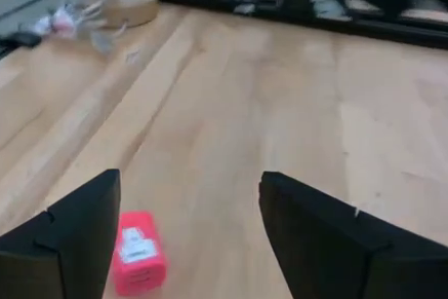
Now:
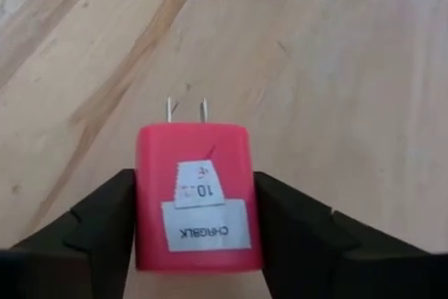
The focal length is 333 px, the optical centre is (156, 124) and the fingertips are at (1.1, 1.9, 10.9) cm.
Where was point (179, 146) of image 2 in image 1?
[123, 222]
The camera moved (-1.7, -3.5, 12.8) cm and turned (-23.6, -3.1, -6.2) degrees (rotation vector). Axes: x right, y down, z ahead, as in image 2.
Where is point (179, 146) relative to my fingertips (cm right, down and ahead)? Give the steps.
Match in image 1: (123, 222)
Lens distortion: small
Corrected for the turn = (123, 222) rotated by (23.6, 3.1, 6.2) degrees = (139, 79)
Shift in y = 79 - 146 = -67 px
Pixels from centre = 79 - 124 = -45 px
Depth = (focal length * move down - pixels from centre * move ahead) / shift = (333 * (-3.5) - (-45) * 12.8) / (-67) = (-1165.5 - (-576)) / (-67) = -589.5 / (-67) = 8.8 cm
Right of the camera = (x - centre x) * depth / focal length = (179 - 156) * 8.8 / 333 = 0.6 cm
Down from the camera = (y - centre y) * depth / focal length = (146 - 124) * 8.8 / 333 = 0.6 cm
Offset = (right, down, depth) - fingertips = (0.6, 0.6, 8.8) - (1.1, 1.9, 10.9) = (-0.5, -1.3, -2.1) cm
Between the fingers? no
